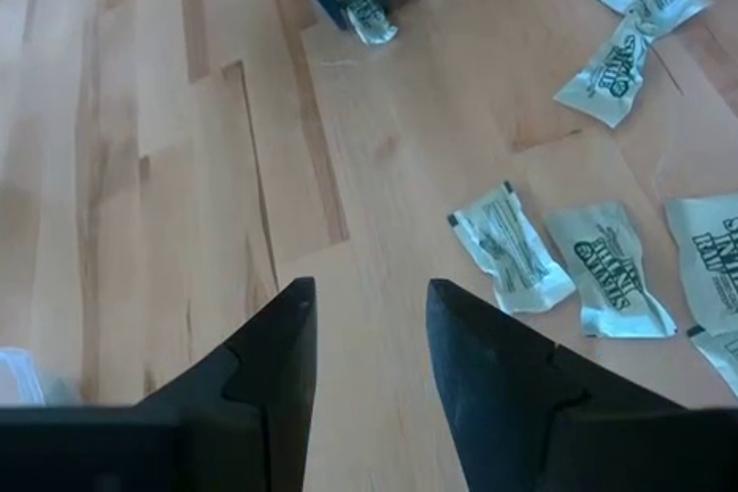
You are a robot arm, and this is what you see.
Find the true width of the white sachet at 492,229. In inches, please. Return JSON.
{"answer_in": 1.0}

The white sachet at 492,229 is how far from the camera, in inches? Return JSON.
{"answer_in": 9.2}

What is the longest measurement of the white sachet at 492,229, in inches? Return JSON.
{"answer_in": 2.3}

